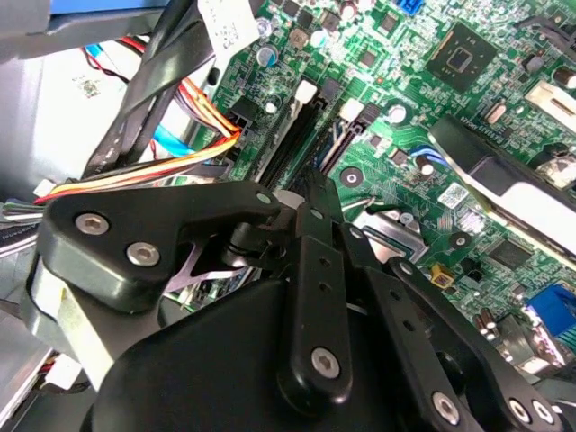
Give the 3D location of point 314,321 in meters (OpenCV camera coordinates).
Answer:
(0.006, 0.022, 0.073)

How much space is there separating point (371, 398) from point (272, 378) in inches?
0.85

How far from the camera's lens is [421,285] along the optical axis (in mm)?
117

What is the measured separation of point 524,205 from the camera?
110mm

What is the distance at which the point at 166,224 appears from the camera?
8.6cm

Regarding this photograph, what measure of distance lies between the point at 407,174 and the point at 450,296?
0.309 ft

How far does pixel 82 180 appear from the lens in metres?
0.141

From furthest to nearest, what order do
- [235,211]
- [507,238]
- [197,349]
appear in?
1. [507,238]
2. [235,211]
3. [197,349]

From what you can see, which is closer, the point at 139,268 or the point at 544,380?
the point at 139,268

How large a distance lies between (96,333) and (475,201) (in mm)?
185

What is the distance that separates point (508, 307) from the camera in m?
0.227

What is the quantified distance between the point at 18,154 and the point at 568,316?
33.5 cm

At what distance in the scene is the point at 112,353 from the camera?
0.211 ft

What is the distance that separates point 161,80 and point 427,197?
0.145 metres

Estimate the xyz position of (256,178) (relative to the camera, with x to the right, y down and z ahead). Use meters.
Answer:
(-0.014, -0.016, 0.163)

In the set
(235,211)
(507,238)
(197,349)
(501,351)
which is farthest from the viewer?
(501,351)

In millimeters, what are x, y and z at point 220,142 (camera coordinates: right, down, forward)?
(-28, -29, 148)

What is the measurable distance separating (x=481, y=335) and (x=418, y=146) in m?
0.099

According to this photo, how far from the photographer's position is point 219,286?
0.220 meters

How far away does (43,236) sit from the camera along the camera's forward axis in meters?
0.071

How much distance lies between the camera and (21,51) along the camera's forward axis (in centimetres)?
6.4

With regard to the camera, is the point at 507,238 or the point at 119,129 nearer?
the point at 119,129
